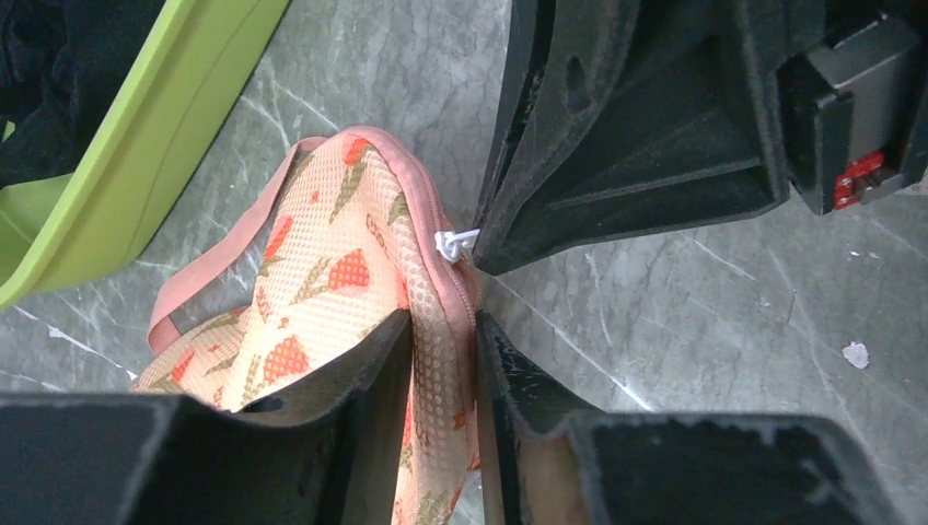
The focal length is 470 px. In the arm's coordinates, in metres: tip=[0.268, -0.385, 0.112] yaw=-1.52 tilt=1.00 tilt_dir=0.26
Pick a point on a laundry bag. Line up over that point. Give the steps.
Laundry bag: at (328, 273)
Where the gripper would land: (443, 320)
Gap right in the image ≈ -0.055 m
Gap up in the image ≈ 0.016 m
Image right, in the arm's axes = (cos(yaw), sin(yaw)) = (cos(-1.52), sin(-1.52)) = (0.051, -0.999)
Image up, in the arm's axes = (-sin(yaw), cos(yaw)) = (0.999, 0.051)
Move = gap right × image right + gap up × image up = -0.055 × (0.051, -0.999) + 0.016 × (0.999, 0.051) = (0.013, 0.056) m
New position = tip + move = (0.268, -0.385) + (0.013, 0.056) = (0.281, -0.329) m
Length of the move = √(0.013² + 0.056²) = 0.057 m
Lined up before the move (within 0.02 m)? 0.057 ≥ 0.02, so no
